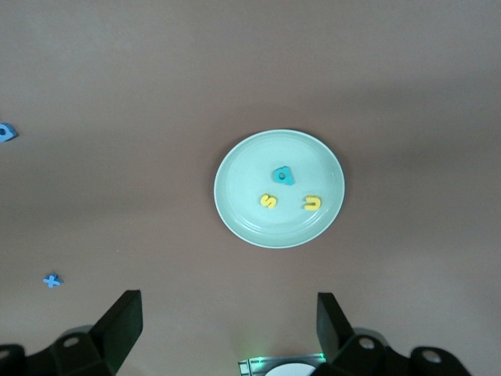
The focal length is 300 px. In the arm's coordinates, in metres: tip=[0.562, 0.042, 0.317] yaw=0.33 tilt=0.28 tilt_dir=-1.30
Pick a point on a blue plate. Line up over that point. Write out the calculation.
Blue plate: pixel (251, 172)
Where the gripper would land: (245, 149)
Offset right in the image ≈ 0.008 m
Offset up in the image ≈ -0.039 m
Image right, in the arm's axes = (cos(yaw), sin(yaw)) = (cos(0.33), sin(0.33)) = (0.946, 0.324)
Image up, in the arm's axes = (-sin(yaw), cos(yaw)) = (-0.324, 0.946)
Move = offset right × image right + offset up × image up = 0.008 × (0.946, 0.324) + (-0.039) × (-0.324, 0.946) = (0.020, -0.034) m
Goal = tip + move = (0.562, 0.042) + (0.020, -0.034) = (0.582, 0.008) m
Distance to move = √(0.020² + (-0.034)²) = 0.039 m
Lined up already (within 0.02 m)? 0.039 ≥ 0.02, so no
